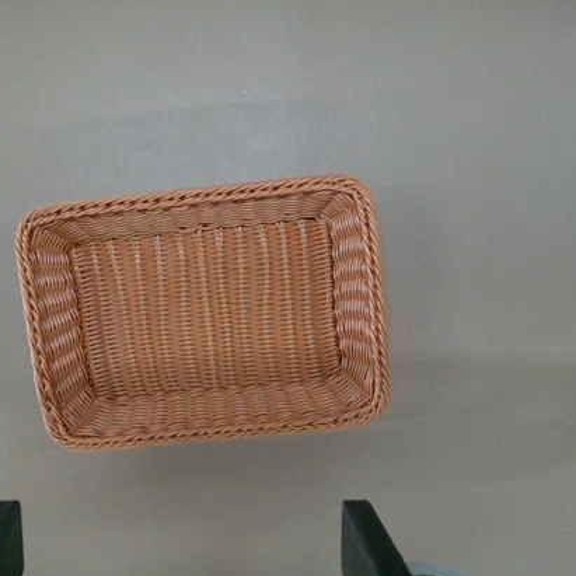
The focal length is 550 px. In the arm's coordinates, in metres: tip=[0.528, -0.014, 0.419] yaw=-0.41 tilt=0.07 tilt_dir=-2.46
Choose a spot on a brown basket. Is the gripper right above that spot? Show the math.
Brown basket: pixel (210, 311)
Where the gripper would land: (221, 306)
Error right in the image ≈ -0.011 m
Error up in the image ≈ -0.006 m
Image right, in the arm's axes = (cos(yaw), sin(yaw)) = (cos(-0.41), sin(-0.41)) = (0.917, -0.399)
Image up, in the arm's axes = (-sin(yaw), cos(yaw)) = (0.399, 0.917)
Move = error right · image right + error up · image up = -0.011 · (0.917, -0.399) + (-0.006) · (0.399, 0.917) = (-0.012, -0.001) m
Goal = tip + move = (0.528, -0.014) + (-0.012, -0.001) = (0.516, -0.015) m
Length of the move = √((-0.012)² + (-0.001)²) = 0.012 m
Lined up (within 0.02 m)? 0.012 < 0.02, so yes
